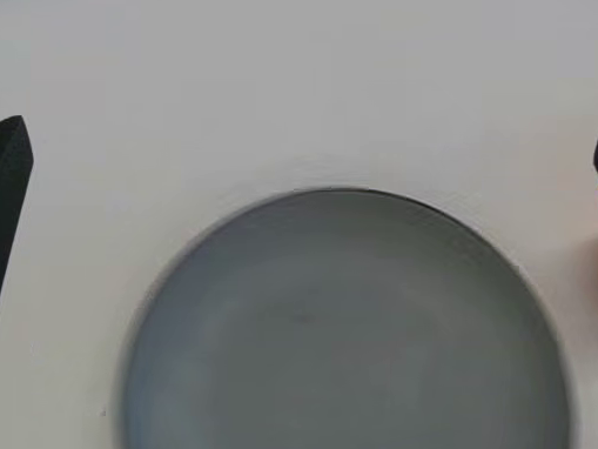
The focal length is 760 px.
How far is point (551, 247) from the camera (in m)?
0.42
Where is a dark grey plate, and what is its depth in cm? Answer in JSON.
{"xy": [347, 407], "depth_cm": 39.1}
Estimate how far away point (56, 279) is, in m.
0.45
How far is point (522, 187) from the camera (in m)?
0.44
